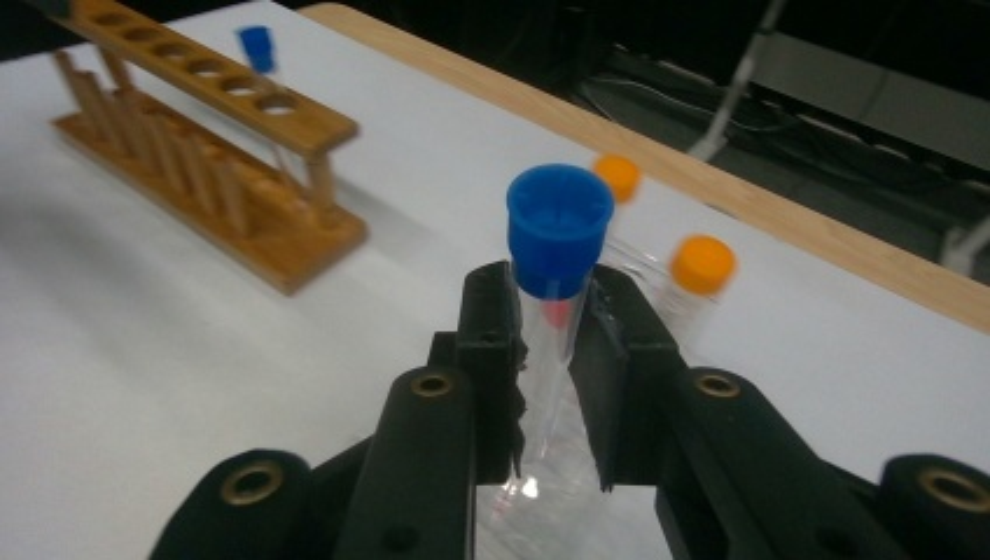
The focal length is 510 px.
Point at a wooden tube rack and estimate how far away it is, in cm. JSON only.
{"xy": [269, 218], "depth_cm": 31.6}
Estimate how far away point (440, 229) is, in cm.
34.9
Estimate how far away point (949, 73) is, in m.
1.523
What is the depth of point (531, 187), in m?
0.067
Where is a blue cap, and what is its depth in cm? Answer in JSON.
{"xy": [561, 204], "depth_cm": 6.7}
